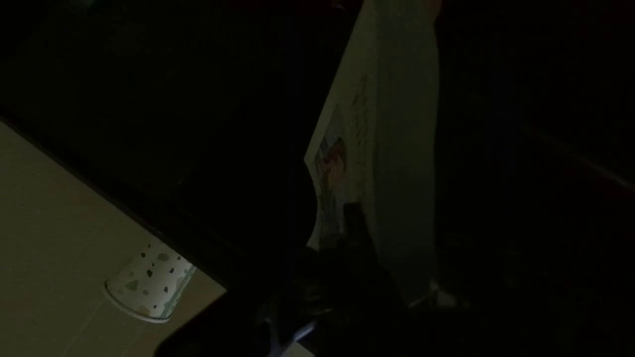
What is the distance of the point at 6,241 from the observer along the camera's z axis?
2.052 feet

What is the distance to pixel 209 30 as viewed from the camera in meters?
0.32

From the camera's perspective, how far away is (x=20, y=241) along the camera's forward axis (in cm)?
62.7

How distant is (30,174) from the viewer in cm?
62.7

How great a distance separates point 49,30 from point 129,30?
5.6 cm

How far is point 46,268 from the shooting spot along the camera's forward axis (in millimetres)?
630

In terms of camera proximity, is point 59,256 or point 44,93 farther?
point 59,256

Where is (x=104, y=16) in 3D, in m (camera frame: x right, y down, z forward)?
(-0.171, -0.132, 0.291)

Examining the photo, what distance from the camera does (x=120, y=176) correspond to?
0.32 m

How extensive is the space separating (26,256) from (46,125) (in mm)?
475

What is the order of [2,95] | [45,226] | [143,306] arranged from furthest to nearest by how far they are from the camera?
[45,226] > [143,306] > [2,95]

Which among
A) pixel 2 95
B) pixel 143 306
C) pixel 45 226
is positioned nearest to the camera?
pixel 2 95

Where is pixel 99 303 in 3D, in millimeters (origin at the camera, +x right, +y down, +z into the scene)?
(-384, 214, 638)

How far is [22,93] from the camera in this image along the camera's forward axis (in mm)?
283

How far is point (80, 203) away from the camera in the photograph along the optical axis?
2.084ft

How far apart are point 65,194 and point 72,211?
31 mm

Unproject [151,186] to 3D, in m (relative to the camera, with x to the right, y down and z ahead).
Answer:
(-0.149, 0.005, 0.324)

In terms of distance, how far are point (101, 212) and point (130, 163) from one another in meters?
0.40

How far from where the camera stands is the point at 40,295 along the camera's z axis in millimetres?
630

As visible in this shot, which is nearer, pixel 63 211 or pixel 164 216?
pixel 164 216

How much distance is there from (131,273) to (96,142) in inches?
7.82

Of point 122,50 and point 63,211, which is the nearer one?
point 122,50

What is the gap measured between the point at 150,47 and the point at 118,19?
3.0 centimetres
